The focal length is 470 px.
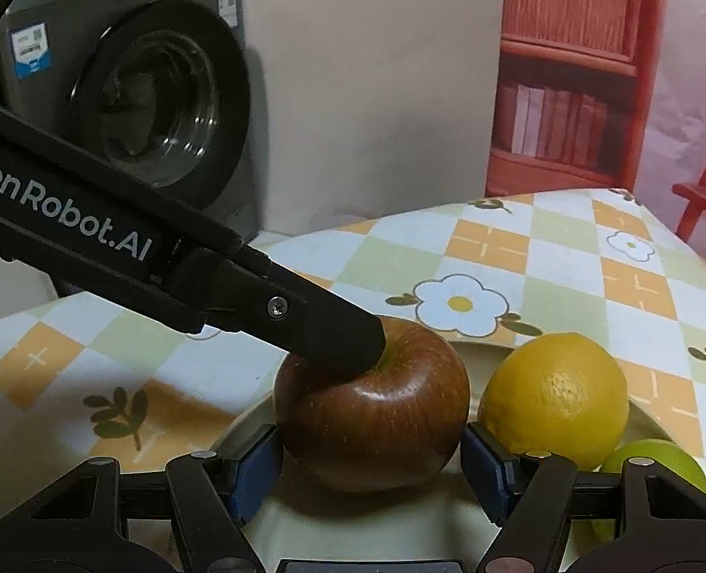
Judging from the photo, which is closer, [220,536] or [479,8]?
[220,536]

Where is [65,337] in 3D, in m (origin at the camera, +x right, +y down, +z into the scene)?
(-0.174, 0.028, 0.246)

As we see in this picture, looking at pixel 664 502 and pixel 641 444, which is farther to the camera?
pixel 641 444

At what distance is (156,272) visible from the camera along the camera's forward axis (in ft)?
0.23

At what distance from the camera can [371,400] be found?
119 mm

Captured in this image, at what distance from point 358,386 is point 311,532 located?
0.07 m

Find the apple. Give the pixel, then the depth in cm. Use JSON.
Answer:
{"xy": [372, 417], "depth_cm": 11.9}

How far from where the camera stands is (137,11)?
69.4 centimetres

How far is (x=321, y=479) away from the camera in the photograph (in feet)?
0.43

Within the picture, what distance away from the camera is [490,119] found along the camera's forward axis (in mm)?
881

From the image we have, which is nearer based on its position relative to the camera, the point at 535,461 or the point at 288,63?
the point at 535,461

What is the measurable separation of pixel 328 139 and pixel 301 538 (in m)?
1.05

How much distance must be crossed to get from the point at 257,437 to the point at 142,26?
0.88 meters

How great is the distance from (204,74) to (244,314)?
1.01 metres

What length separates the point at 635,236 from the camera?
1.124 ft

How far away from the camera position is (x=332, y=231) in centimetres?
33.5

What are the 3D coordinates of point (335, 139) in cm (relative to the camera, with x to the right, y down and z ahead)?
(-4.5, -35.3, 109.1)

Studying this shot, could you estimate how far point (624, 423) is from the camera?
5.60 inches
